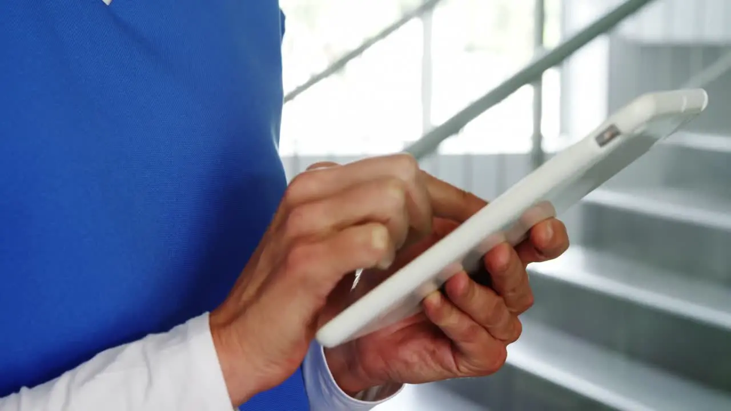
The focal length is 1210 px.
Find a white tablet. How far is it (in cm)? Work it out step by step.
Position in the image: (521, 209)
Edges: (322, 343), (699, 89)
Apparent size = sqrt((699 - 322)^2 + (343 - 89)^2) = 455 px
True size: about 22.0 cm
Distance from the camera = focal length * true size / apparent size = 1210 * 22.0 / 455 = 58.5 cm
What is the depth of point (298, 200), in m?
0.627
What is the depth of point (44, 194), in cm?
66.2
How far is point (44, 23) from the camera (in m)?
0.669
